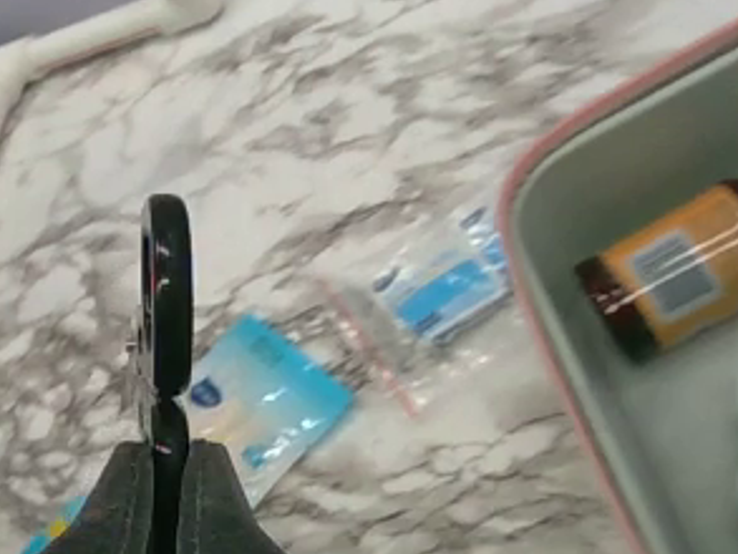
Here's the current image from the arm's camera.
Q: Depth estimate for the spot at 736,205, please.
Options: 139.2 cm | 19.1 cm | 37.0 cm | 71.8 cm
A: 37.0 cm
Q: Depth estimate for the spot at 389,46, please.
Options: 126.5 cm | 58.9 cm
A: 58.9 cm
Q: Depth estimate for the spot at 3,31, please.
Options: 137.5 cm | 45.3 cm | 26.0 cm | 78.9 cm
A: 78.9 cm
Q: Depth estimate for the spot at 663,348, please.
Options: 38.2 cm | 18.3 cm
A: 38.2 cm
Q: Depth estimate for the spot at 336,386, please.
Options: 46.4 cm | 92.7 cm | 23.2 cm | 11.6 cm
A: 46.4 cm
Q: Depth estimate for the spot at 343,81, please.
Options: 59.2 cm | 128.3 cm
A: 59.2 cm
